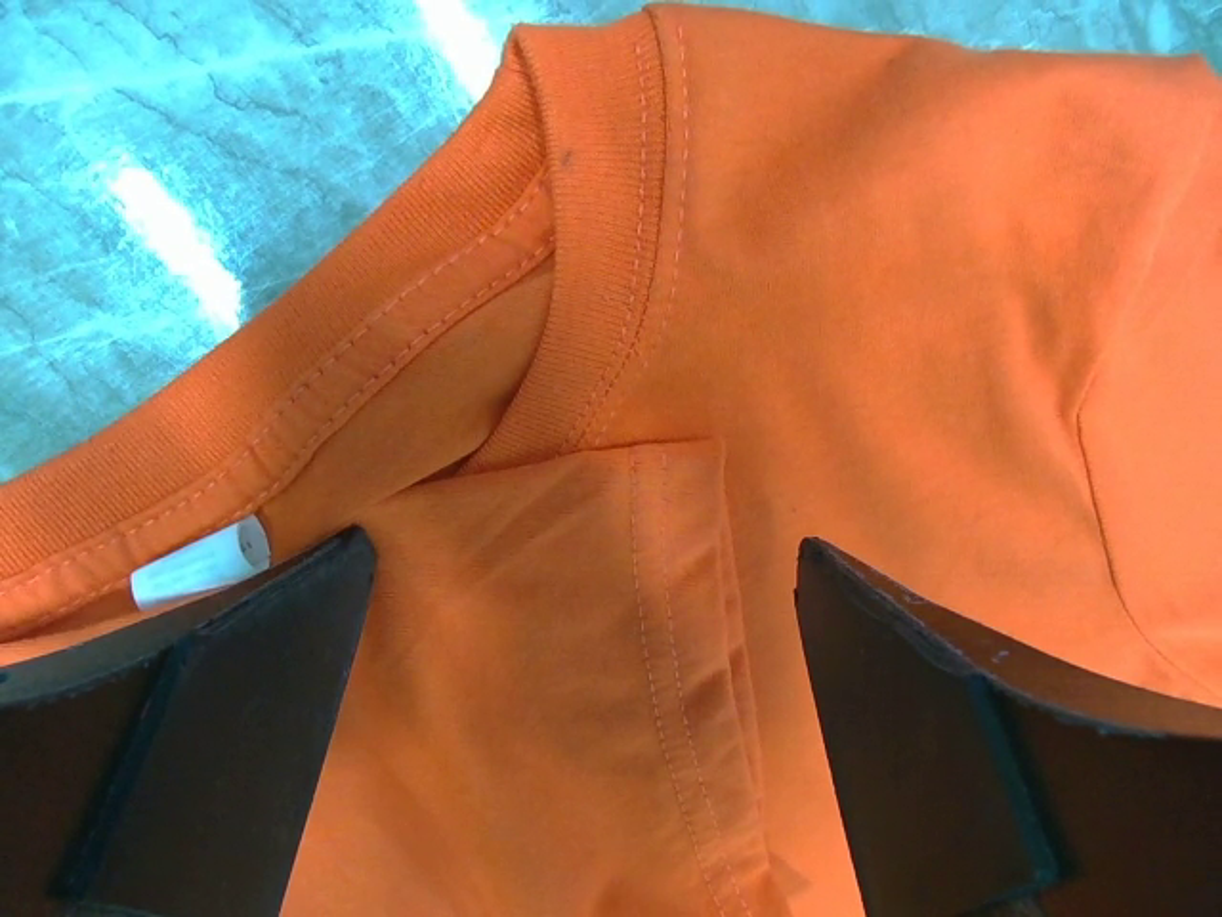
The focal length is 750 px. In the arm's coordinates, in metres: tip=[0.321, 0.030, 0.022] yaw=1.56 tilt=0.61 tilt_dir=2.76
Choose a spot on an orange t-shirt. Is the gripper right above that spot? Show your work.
Orange t-shirt: pixel (739, 285)
Going straight down, the gripper lands at: (577, 550)
Offset right in the picture ≈ 0.033 m
Offset up in the picture ≈ 0.051 m
Picture right, in the arm's axes = (cos(yaw), sin(yaw)) = (cos(1.56), sin(1.56)) = (0.011, 1.000)
Picture up, in the arm's axes = (-sin(yaw), cos(yaw)) = (-1.000, 0.011)
Move = offset right · picture right + offset up · picture up = 0.033 · (0.011, 1.000) + 0.051 · (-1.000, 0.011) = (-0.051, 0.034) m
New position = tip + move = (0.321, 0.030) + (-0.051, 0.034) = (0.270, 0.064) m
Length of the move = √((-0.051)² + 0.034²) = 0.061 m
Lined up (within 0.02 m)? 0.061 ≥ 0.02, so no
